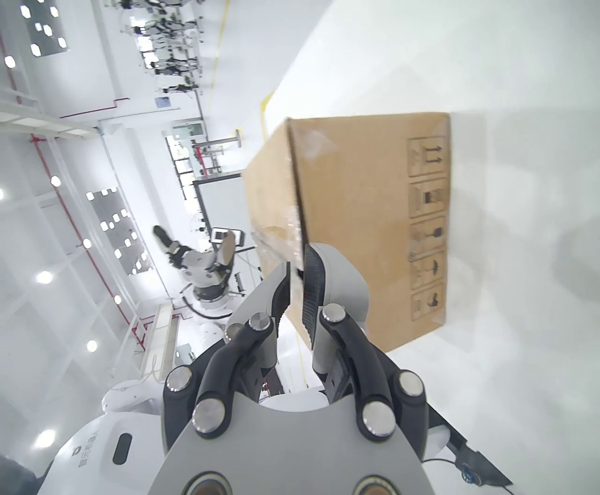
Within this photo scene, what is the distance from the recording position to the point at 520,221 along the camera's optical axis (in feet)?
0.613

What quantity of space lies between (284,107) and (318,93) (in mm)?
221

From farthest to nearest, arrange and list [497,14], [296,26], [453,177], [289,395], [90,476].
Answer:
[296,26] > [289,395] > [90,476] > [453,177] > [497,14]

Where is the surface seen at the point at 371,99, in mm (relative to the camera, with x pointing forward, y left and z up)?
(314, -100, 209)

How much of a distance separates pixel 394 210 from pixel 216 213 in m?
0.918

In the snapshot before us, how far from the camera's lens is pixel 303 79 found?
0.480m

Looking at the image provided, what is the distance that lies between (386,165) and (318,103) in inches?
12.71

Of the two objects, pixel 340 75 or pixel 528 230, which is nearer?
pixel 528 230

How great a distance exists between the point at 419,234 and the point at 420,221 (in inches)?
0.58

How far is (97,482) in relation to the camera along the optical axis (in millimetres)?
325

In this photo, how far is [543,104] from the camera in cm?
15.1

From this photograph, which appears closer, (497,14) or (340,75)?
(497,14)

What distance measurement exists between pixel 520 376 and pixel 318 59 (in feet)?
1.789

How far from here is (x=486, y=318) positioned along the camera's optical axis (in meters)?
0.233

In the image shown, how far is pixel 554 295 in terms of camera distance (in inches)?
6.84

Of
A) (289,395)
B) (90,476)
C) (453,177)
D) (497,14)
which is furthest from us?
(289,395)

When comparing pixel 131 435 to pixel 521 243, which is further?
pixel 131 435

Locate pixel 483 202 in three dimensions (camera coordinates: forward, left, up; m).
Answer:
(0.212, -0.173, 0.043)

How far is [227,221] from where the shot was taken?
1.035 metres

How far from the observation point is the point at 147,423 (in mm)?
458

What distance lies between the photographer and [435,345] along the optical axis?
309 millimetres

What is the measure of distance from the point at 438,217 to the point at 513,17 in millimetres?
174

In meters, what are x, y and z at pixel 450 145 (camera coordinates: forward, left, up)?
(0.229, -0.153, 0.105)
